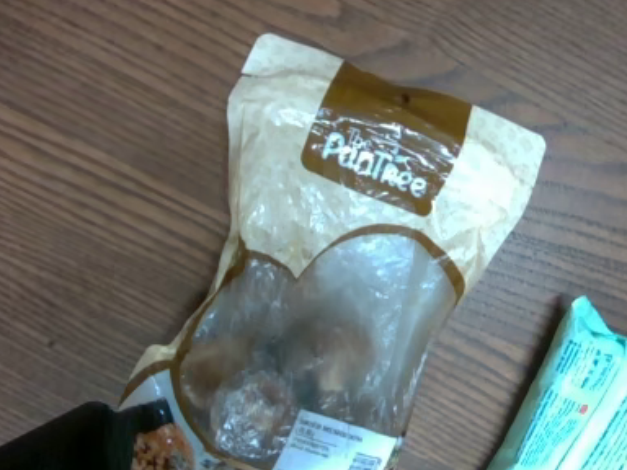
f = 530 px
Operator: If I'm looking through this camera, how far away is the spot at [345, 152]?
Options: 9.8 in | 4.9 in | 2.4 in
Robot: 9.8 in
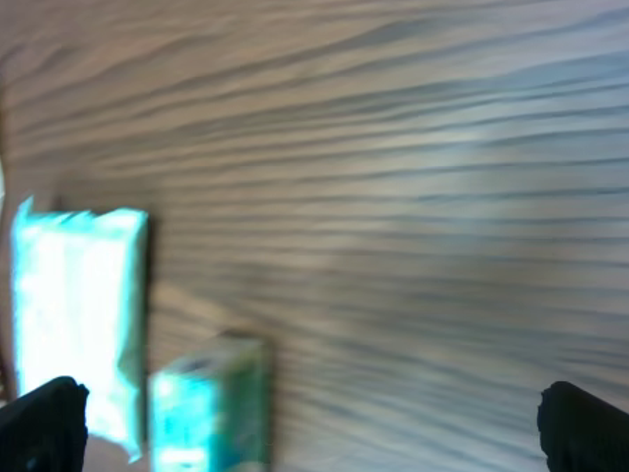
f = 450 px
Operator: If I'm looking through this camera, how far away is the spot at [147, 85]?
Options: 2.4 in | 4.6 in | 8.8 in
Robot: 8.8 in
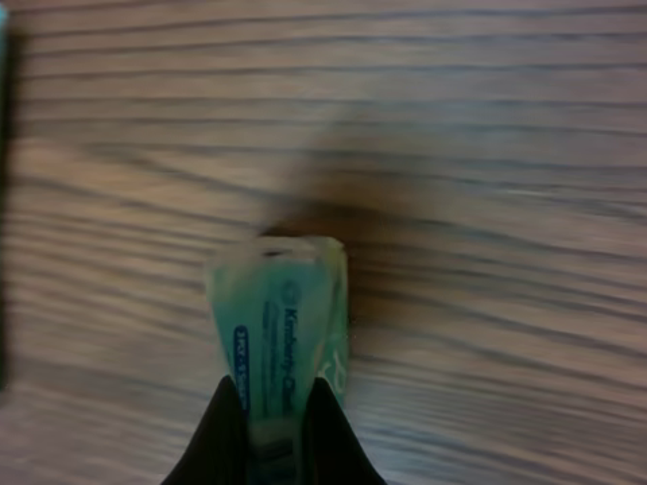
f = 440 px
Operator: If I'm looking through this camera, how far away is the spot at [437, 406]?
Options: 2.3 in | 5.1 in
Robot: 5.1 in
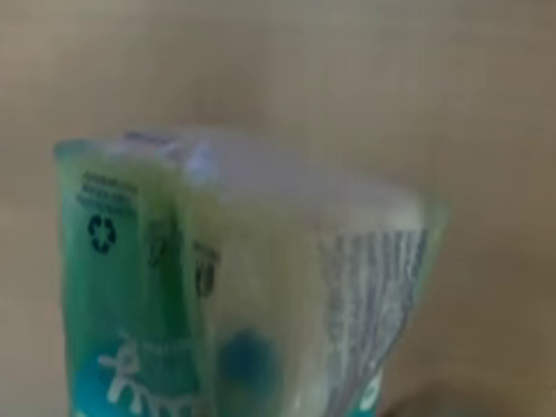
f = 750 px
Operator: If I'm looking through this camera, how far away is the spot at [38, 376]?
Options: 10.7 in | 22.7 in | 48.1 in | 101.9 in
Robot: 10.7 in
